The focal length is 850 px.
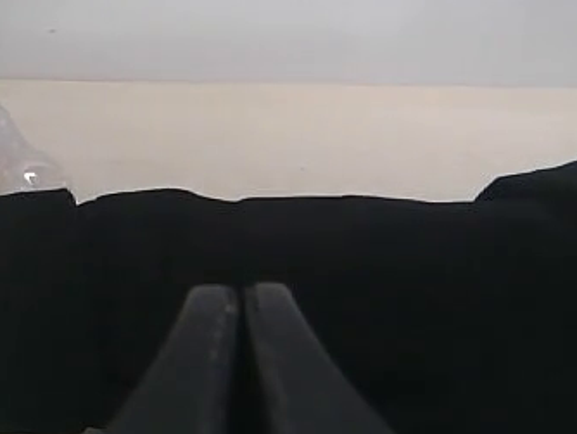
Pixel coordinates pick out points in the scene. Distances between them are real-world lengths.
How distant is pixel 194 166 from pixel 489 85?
286mm

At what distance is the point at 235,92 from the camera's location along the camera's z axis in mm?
692

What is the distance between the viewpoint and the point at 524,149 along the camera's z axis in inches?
25.06

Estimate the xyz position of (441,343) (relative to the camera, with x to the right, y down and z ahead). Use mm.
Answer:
(46, 37, 267)

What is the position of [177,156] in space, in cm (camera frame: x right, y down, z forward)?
(-7.8, -4.2, 59.4)

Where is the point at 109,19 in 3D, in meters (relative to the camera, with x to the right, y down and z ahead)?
(-0.143, -0.157, 0.663)

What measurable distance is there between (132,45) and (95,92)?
48 mm

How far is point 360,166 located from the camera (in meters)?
0.599

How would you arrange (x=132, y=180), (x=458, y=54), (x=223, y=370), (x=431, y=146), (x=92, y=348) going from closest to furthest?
(x=223, y=370), (x=92, y=348), (x=132, y=180), (x=431, y=146), (x=458, y=54)

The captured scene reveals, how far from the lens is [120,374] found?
0.860 ft

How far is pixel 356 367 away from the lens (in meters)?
0.265

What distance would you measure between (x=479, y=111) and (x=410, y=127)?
68mm

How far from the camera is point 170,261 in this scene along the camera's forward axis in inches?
10.57

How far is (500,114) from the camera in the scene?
682 mm

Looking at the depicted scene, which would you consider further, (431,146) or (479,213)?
(431,146)

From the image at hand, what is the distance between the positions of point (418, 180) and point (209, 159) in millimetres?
144

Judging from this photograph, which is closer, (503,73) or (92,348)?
(92,348)

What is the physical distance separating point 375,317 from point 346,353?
0.014 meters

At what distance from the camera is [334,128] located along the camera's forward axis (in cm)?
64.5

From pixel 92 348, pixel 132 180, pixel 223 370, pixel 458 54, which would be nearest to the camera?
pixel 223 370

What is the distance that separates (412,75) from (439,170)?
0.464 ft

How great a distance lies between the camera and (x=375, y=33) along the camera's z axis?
2.254 ft

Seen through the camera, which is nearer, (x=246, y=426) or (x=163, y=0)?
(x=246, y=426)
